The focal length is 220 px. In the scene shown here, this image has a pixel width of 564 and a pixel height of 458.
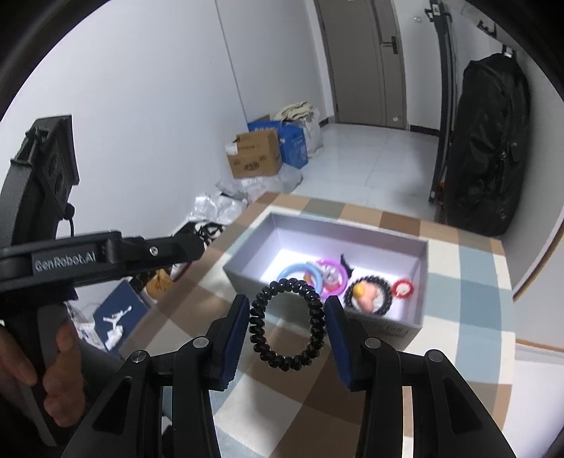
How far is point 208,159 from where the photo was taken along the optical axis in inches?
42.18

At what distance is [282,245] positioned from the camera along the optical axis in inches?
11.37

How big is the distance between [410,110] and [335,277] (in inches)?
94.60

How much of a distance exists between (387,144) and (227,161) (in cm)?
134.6

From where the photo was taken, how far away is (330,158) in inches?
59.28

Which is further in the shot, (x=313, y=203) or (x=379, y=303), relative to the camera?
(x=313, y=203)

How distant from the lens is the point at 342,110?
212.3 centimetres

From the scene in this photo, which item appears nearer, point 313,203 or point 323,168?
point 313,203

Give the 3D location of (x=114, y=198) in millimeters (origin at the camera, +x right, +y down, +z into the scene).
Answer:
(-741, -198, 694)

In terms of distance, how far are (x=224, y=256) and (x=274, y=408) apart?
8.46 inches

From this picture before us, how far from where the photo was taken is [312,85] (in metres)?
1.774

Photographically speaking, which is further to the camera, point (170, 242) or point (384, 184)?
point (384, 184)

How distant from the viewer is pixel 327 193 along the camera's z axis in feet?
3.798

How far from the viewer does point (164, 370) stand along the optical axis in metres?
0.060

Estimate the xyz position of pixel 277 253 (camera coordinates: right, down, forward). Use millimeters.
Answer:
(-15, 12, 289)

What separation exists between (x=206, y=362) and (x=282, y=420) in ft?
0.439

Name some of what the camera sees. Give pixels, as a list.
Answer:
- black coil hair tie [286,322]

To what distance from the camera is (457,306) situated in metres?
0.180
